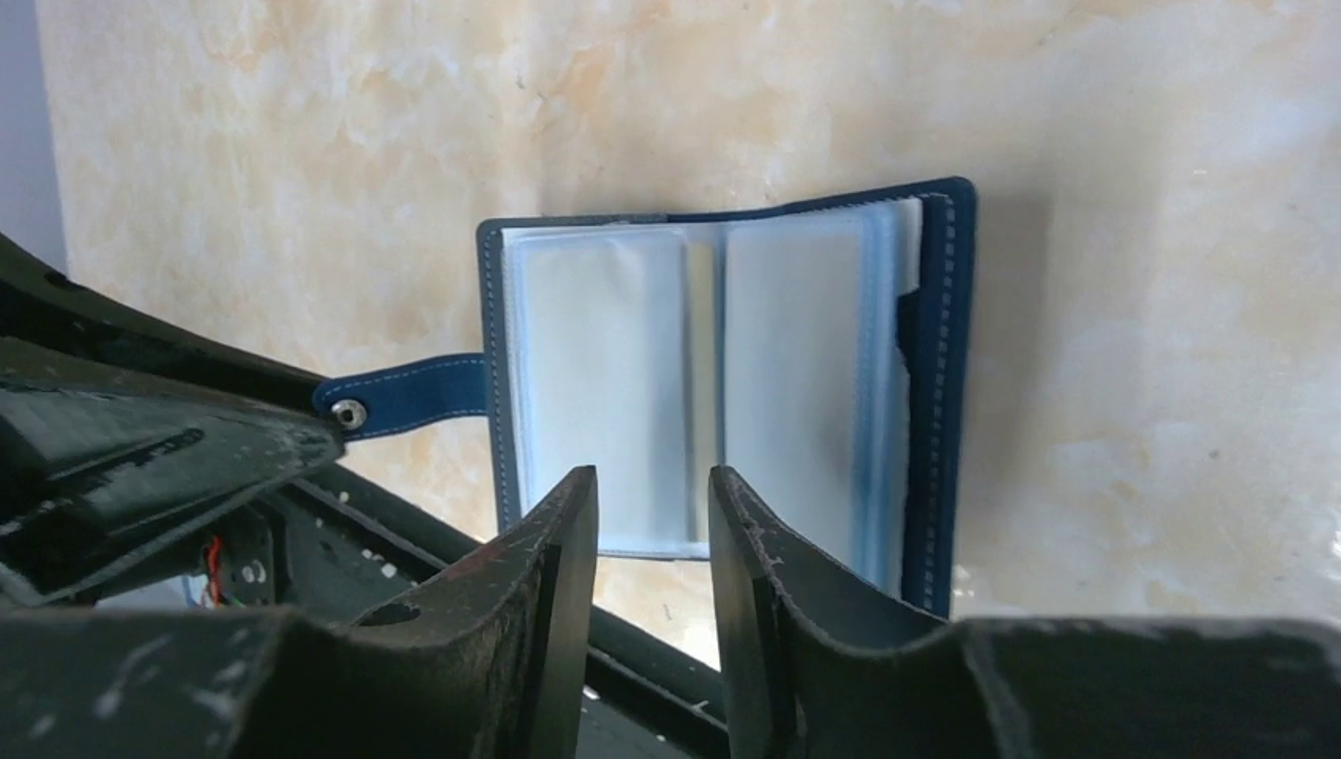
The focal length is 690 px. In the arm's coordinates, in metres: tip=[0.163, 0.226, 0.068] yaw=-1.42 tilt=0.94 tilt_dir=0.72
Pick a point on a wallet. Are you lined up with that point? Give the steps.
Wallet: at (742, 339)
Spot straight below the gripper: (734, 451)
Error right in the picture ≈ 0.003 m
Error up in the picture ≈ 0.029 m
Picture right, in the arm's axes = (cos(yaw), sin(yaw)) = (cos(-1.42), sin(-1.42)) = (0.150, -0.989)
Picture up, in the arm's axes = (-sin(yaw), cos(yaw)) = (0.989, 0.150)
Move = error right * picture right + error up * picture up = 0.003 * (0.150, -0.989) + 0.029 * (0.989, 0.150) = (0.029, 0.001) m
Goal = tip + move = (0.163, 0.226) + (0.029, 0.001) = (0.192, 0.227) m
Distance to move = sqrt(0.029^2 + 0.001^2) = 0.029 m
Lined up (within 0.02 m)? 0.029 >= 0.02, so no
